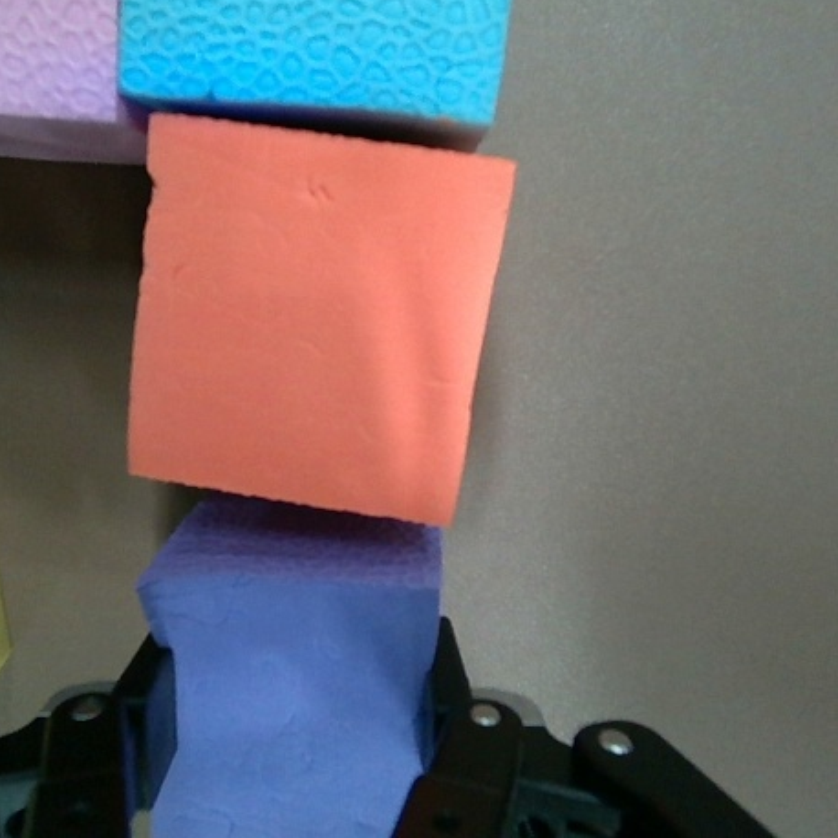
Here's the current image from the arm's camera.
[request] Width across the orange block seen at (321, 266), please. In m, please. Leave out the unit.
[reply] 0.056
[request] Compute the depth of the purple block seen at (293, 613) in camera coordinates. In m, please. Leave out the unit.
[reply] 0.132
